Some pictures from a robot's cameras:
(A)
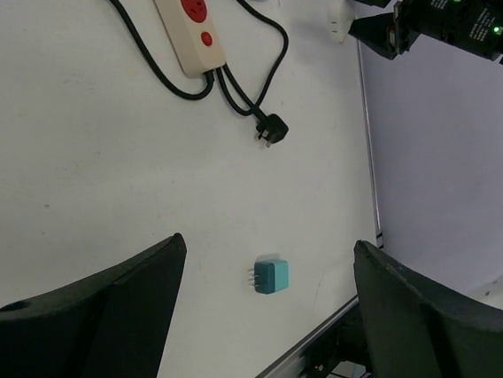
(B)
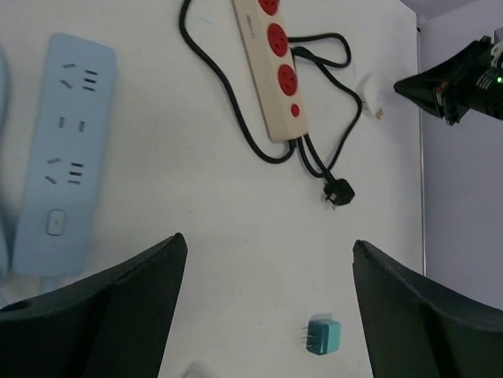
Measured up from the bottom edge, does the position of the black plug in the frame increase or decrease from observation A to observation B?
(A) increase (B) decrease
B
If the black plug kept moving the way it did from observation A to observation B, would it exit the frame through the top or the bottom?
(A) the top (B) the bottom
B
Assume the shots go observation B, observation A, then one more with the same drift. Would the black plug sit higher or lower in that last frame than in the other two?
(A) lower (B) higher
B
